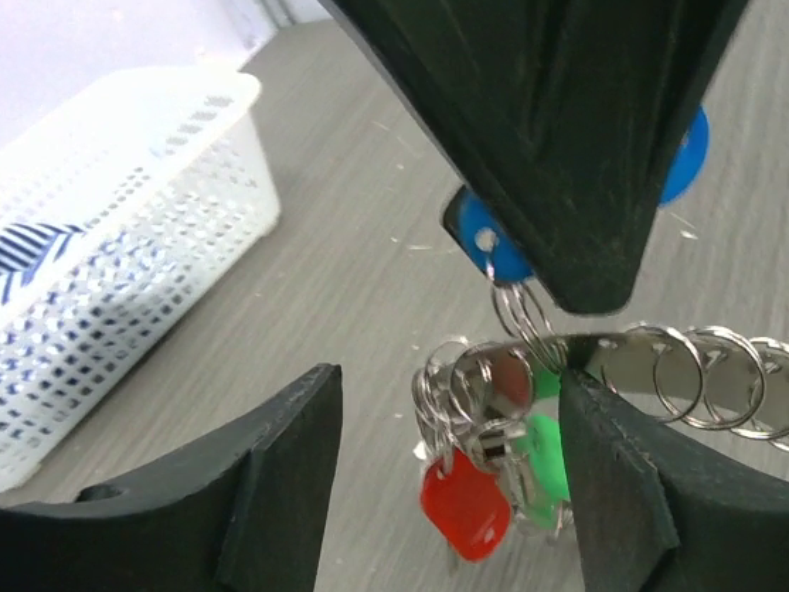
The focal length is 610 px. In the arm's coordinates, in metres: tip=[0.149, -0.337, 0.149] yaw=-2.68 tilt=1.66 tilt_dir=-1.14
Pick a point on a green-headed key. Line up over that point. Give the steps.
Green-headed key: pixel (546, 452)
Going straight down, the gripper lands at: (450, 381)
Offset right in the picture: about 0.016 m
Offset up in the picture: about -0.008 m
Picture right, in the arm's axes = (cos(yaw), sin(yaw)) = (cos(-2.68), sin(-2.68)) = (-0.895, -0.445)
Picture up, in the arm's axes = (-sin(yaw), cos(yaw)) = (0.445, -0.895)
Move = offset right * picture right + offset up * picture up = 0.016 * (-0.895, -0.445) + (-0.008) * (0.445, -0.895) = (-0.018, 0.000) m
Goal = tip + move = (0.149, -0.337) + (-0.018, 0.000) = (0.131, -0.337) m
Distance to move = sqrt((-0.018)^2 + 0.000^2) = 0.018 m
Lined up before the move (within 0.02 m)? 0.018 < 0.02, so yes
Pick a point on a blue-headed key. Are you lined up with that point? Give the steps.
Blue-headed key: pixel (487, 240)
Going straight down, the gripper lands at: (450, 381)
Offset right in the picture: about 0.025 m
Offset up in the picture: about -0.010 m, ignoring height (the point only appears above the landing spot because of the viewpoint)
Picture right, in the arm's axes = (cos(yaw), sin(yaw)) = (cos(-2.68), sin(-2.68)) = (-0.895, -0.445)
Picture up, in the arm's axes = (-sin(yaw), cos(yaw)) = (0.445, -0.895)
Move = offset right * picture right + offset up * picture up = 0.025 * (-0.895, -0.445) + (-0.010) * (0.445, -0.895) = (-0.027, -0.002) m
Goal = tip + move = (0.149, -0.337) + (-0.027, -0.002) = (0.122, -0.339) m
Distance to move = sqrt((-0.027)^2 + (-0.002)^2) = 0.027 m
Lined up (within 0.02 m)? 0.027 >= 0.02, so no
